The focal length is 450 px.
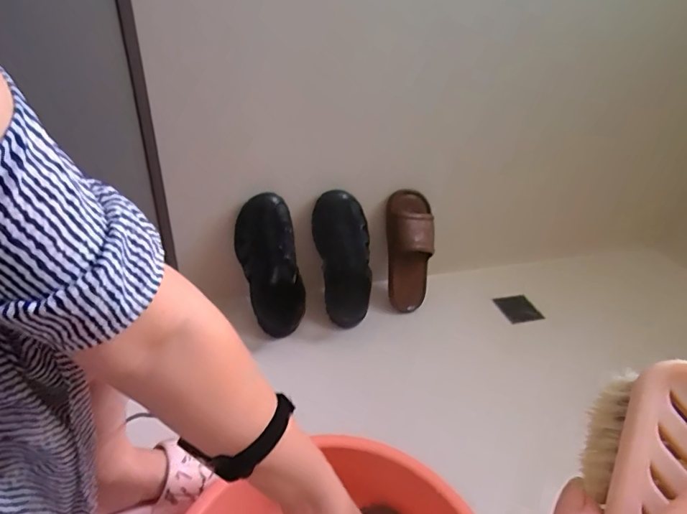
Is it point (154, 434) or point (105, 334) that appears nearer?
point (105, 334)

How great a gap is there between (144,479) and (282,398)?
34.3cm

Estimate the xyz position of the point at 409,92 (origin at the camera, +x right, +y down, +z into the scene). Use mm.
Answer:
(61, -153, 415)

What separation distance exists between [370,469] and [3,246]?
0.528 m

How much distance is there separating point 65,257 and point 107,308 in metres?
0.040

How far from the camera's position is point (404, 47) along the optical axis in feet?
1.131

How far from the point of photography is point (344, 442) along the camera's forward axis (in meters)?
0.614

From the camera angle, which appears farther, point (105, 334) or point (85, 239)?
point (105, 334)

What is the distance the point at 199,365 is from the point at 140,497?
0.418 meters

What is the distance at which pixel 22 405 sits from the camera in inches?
12.66

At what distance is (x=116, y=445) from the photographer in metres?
0.564

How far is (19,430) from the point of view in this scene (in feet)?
1.075

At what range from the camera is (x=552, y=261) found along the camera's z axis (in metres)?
1.251

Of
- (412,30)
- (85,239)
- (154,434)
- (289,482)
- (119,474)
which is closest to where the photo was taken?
(85,239)

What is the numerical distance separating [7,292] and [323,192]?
29.24 inches

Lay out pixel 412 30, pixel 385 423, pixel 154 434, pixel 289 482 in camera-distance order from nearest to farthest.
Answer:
pixel 412 30 → pixel 289 482 → pixel 154 434 → pixel 385 423

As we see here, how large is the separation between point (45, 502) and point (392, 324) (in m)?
0.802

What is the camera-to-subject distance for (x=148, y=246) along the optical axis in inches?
11.84

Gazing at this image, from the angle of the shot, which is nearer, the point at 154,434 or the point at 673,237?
the point at 154,434

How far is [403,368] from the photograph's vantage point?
1.062 m

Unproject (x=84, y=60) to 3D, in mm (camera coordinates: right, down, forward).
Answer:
(-385, -292, 668)

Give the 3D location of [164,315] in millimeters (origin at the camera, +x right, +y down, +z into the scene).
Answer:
(-125, 41, 313)

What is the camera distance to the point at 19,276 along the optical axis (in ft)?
0.789
